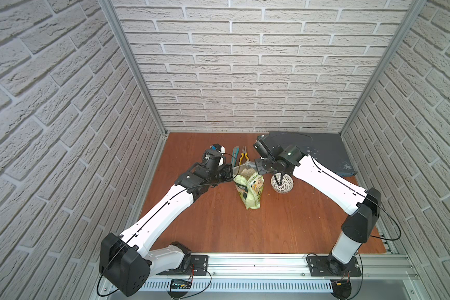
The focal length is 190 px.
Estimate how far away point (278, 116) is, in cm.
118.4
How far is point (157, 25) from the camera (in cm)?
79.4
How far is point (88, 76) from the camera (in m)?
0.65
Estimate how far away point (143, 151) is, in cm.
103.9
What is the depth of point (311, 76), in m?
0.97
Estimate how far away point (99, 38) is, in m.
0.71
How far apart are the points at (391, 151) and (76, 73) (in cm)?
126.2
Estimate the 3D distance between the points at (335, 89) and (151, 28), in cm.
94.5
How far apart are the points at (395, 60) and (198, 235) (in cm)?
118.0
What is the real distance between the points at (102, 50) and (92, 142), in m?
0.36
